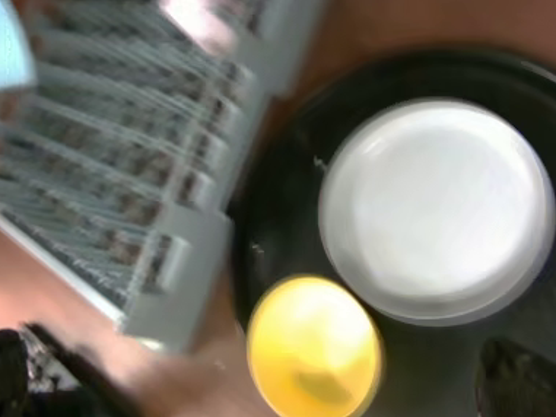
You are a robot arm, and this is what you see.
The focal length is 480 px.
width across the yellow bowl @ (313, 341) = 0.117m
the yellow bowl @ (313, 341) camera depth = 0.446m
